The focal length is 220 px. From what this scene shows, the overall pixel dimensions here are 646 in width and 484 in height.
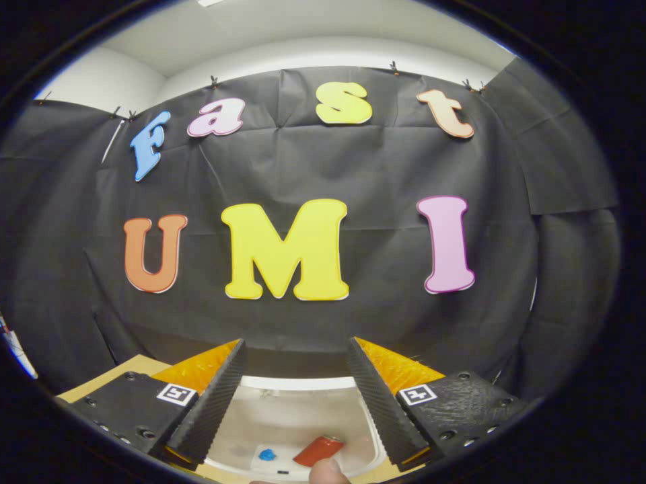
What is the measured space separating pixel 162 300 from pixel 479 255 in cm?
105.7

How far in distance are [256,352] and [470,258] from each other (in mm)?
732

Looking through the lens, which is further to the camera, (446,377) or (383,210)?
(383,210)

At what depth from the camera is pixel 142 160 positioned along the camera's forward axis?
1.959 ft

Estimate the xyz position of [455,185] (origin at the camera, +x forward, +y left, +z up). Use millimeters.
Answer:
(548, -415, 200)

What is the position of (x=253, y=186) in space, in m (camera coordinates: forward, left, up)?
(0.589, 0.201, 0.188)

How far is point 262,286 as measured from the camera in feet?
1.91

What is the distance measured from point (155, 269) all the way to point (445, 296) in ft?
3.11

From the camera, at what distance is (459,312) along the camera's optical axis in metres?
0.54

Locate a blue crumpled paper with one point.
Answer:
(267,454)

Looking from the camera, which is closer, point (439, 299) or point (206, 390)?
point (206, 390)

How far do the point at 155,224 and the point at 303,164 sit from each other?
567 millimetres

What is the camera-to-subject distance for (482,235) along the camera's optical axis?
1.747 ft

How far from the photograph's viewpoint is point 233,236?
0.58 metres

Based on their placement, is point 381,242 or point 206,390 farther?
point 381,242

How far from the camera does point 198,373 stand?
81 millimetres

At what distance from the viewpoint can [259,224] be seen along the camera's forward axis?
581mm

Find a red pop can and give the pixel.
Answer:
(317, 449)

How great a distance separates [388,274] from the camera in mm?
562
